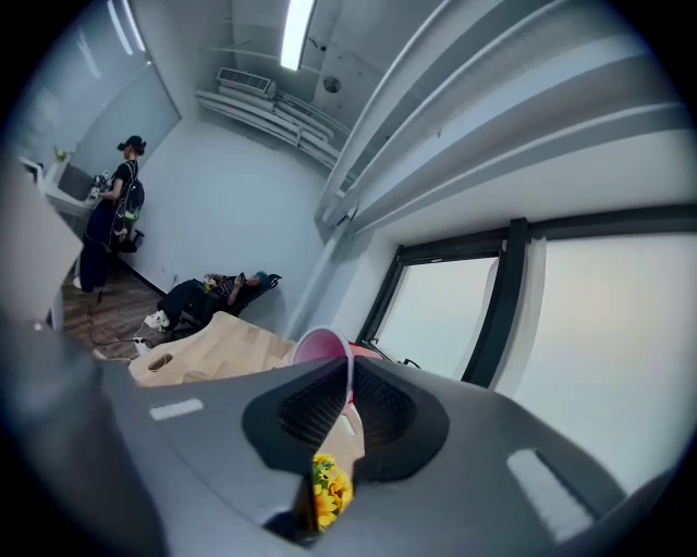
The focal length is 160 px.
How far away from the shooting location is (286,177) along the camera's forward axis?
6.859ft

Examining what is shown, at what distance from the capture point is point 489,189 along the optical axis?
1.651ft

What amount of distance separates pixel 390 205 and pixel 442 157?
0.620 metres

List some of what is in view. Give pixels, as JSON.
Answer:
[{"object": "pink cup", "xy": [321, 346]}]

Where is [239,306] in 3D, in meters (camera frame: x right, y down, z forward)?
(-1.228, 0.344, 1.588)

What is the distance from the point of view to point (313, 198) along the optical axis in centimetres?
223.7

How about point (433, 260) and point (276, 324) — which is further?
point (276, 324)

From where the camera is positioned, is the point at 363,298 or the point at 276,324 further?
the point at 276,324

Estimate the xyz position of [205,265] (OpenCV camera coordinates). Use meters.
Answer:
(-1.885, -0.116, 1.719)

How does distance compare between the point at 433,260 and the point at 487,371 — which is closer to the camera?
the point at 487,371

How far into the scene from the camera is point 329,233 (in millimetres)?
2338

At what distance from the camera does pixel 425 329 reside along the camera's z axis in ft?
2.902

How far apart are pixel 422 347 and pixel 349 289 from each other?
2.134 ft

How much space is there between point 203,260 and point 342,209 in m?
1.894

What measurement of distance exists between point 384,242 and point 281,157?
83.13 inches

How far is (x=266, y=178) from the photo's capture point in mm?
1985

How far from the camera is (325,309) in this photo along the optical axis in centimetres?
152.6

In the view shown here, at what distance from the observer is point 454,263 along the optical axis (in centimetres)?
86.9
